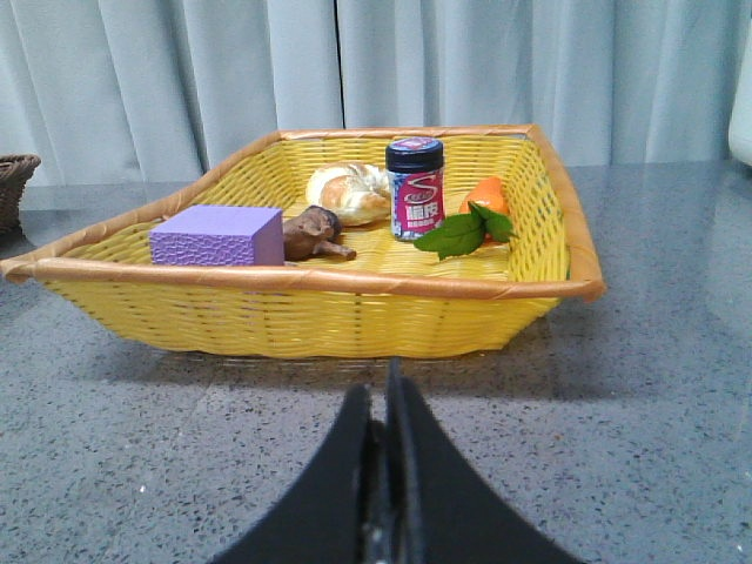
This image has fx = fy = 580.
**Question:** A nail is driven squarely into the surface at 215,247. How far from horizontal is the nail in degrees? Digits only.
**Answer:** 3

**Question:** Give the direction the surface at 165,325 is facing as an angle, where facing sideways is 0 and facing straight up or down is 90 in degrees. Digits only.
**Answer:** 24

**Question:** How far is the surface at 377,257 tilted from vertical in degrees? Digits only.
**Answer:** 87

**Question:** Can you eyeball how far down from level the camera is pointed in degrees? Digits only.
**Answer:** 23

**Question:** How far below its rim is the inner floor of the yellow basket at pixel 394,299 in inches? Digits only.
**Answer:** 2.7

